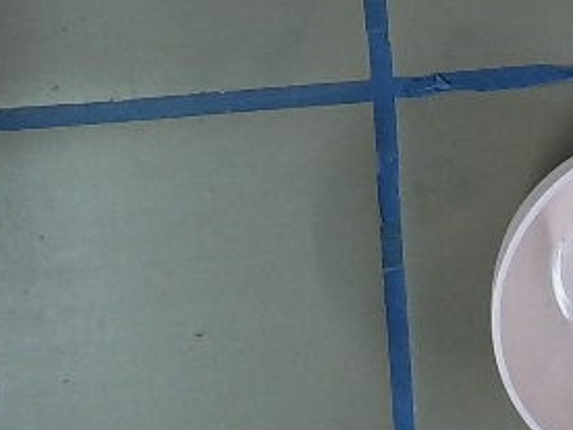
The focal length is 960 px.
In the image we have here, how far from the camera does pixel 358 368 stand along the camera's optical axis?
18.08 inches

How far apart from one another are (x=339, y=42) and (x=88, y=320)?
17.3 cm

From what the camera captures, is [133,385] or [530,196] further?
[133,385]

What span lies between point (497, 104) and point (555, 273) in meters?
0.084

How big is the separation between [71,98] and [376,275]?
160mm

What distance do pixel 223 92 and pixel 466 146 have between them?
112mm

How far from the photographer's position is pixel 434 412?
0.465 metres

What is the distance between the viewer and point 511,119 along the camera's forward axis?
42.7 centimetres

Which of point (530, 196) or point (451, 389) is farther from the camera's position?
point (451, 389)

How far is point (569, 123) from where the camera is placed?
0.427 metres

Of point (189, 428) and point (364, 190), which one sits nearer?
point (364, 190)

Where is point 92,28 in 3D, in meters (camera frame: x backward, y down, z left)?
(-0.419, -0.082, 0.085)

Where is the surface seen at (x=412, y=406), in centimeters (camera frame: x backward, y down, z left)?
(-46.4, 9.0, -6.0)

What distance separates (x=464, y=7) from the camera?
0.413 meters

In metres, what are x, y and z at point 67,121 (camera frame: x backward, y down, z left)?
(-0.430, -0.042, 0.098)

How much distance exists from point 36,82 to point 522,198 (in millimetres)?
225

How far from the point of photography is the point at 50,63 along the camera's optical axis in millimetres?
424

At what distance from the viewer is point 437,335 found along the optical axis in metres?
0.455

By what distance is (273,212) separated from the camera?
43.9cm

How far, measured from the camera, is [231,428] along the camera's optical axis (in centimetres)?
46.8

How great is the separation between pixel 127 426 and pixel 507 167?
8.49 inches
